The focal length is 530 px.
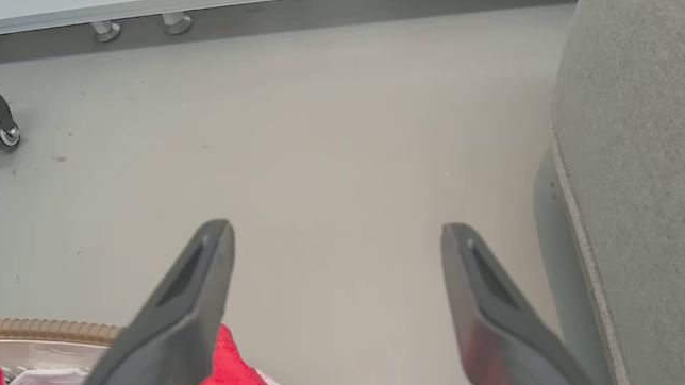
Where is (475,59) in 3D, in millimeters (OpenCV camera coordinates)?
(147, -148, 585)

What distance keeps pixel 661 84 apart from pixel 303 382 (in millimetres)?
314

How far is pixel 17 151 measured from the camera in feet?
1.972

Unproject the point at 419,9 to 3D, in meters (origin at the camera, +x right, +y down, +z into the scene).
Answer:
(0.095, -0.226, 0.647)

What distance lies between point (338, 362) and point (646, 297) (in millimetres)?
238

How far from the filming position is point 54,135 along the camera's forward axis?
1.994 feet

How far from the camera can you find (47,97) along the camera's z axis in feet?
2.142

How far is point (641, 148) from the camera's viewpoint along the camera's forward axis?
9.28 inches

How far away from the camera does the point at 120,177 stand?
555 millimetres

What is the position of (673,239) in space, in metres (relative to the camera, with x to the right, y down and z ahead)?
(0.132, 0.019, 0.212)

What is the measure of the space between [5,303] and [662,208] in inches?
21.10

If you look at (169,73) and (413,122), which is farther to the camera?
(169,73)

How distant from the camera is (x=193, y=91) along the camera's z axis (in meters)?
0.619

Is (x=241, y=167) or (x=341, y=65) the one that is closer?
(x=241, y=167)

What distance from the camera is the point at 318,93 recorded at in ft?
1.928

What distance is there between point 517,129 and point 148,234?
0.378m

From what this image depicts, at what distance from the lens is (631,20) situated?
24.6cm

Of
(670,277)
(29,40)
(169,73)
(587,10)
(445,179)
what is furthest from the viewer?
(29,40)

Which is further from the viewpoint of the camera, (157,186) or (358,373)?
(157,186)

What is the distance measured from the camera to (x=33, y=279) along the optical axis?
495 millimetres

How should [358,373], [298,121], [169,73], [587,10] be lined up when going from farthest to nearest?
1. [169,73]
2. [298,121]
3. [358,373]
4. [587,10]

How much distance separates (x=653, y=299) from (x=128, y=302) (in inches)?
16.10

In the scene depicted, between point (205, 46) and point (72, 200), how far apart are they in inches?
10.11
